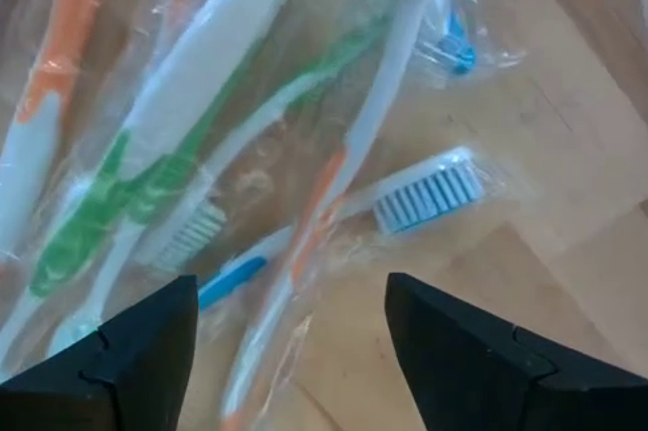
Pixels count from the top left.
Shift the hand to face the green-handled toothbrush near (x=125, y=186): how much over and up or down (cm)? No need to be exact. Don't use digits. Left by five centimetres / up by two centimetres
